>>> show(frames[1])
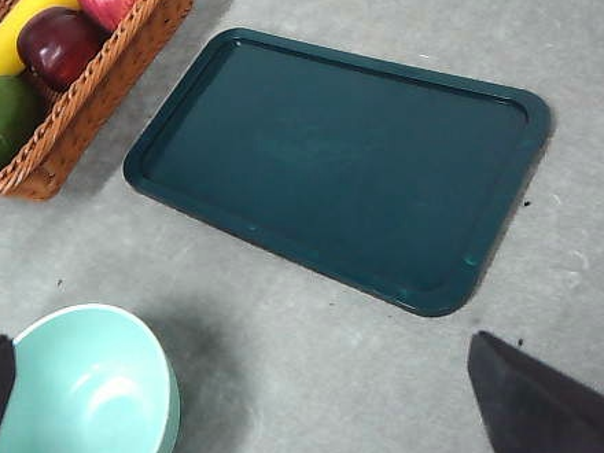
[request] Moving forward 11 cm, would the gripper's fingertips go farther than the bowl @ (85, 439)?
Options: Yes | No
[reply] No
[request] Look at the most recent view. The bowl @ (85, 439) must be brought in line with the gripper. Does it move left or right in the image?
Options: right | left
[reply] right
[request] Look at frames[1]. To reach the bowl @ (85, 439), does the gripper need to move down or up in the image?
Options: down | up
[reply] down
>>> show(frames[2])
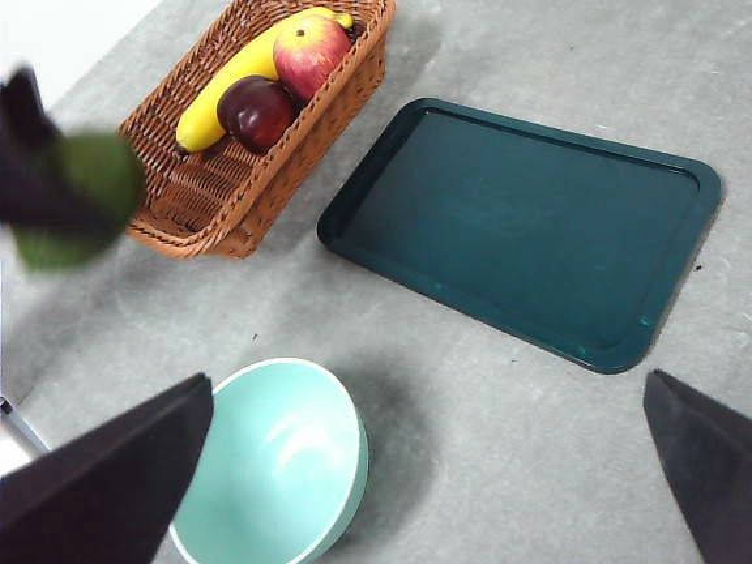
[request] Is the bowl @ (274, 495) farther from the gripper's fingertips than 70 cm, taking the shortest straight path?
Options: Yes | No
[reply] No
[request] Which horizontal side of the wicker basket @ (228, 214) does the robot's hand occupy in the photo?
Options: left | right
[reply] right
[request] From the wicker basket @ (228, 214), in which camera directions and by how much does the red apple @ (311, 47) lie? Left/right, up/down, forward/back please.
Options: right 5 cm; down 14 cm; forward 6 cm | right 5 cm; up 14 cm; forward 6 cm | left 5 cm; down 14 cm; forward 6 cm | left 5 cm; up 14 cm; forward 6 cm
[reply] right 5 cm; up 14 cm; forward 6 cm
